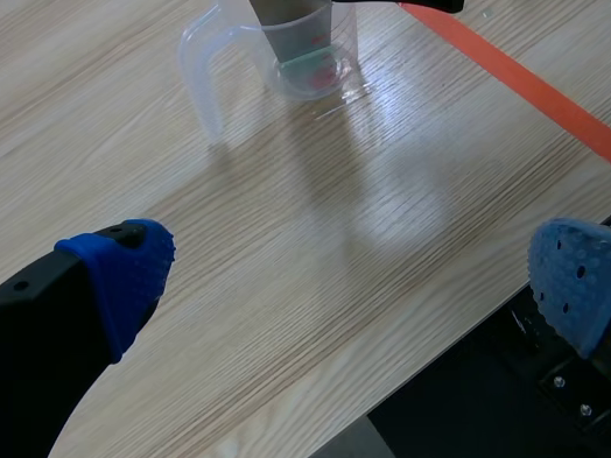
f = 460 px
Q1. Tell me the distance from the camera to the point at (x=140, y=106). [mm]
A1. Approximately 381 millimeters.

Q2. What's nearer the camera in this picture, the point at (x=510, y=361) or the point at (x=90, y=402)?
A2. the point at (x=90, y=402)

Q3. Which of these is closer to the viewer: the point at (x=301, y=436) or the point at (x=350, y=142)?
A3. Looks like the point at (x=301, y=436).

Q4. Range to the point at (x=589, y=23), in mm?
A4. Depth: 317 millimeters.

Q5. How far away from the viewer does the point at (x=329, y=276) sit, in mm?
A5. 287 millimeters or so.

